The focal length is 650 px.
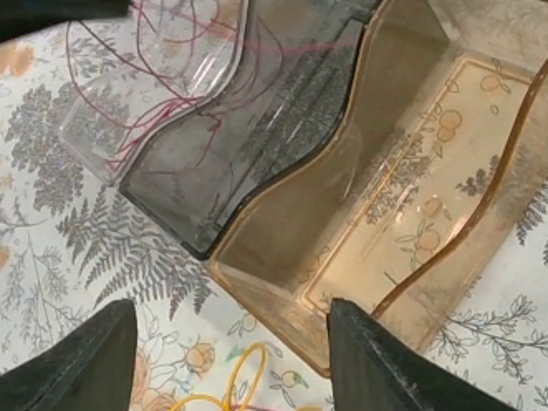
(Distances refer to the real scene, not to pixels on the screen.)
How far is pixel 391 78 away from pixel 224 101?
0.09m

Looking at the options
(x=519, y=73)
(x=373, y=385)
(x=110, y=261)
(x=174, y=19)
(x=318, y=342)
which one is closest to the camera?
(x=373, y=385)

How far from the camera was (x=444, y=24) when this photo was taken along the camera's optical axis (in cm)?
31.1

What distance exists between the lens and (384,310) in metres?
0.23

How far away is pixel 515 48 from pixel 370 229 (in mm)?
103

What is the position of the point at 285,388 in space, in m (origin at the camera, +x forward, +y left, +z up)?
(0.312, -0.005, -0.089)

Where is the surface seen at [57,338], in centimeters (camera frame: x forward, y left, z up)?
(41.5, 14.2, -8.7)

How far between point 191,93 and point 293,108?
0.09m

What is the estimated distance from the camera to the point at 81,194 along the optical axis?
0.45 metres

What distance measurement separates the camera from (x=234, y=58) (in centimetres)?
34.6

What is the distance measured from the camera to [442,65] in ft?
1.06

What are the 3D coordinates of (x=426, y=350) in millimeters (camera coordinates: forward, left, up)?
(283, -66, -63)

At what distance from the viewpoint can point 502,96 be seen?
0.31m

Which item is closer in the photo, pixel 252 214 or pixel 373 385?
pixel 373 385

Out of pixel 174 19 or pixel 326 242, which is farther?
pixel 174 19

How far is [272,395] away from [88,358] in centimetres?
22.6

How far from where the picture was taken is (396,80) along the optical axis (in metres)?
0.31

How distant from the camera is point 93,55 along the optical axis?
50.7cm

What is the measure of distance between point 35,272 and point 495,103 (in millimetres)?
322

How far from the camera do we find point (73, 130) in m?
0.48

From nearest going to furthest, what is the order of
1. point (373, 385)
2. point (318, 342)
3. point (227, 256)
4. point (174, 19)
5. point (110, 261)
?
point (373, 385) < point (318, 342) < point (227, 256) < point (110, 261) < point (174, 19)

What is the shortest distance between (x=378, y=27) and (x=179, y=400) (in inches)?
8.39

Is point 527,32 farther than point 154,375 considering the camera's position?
No
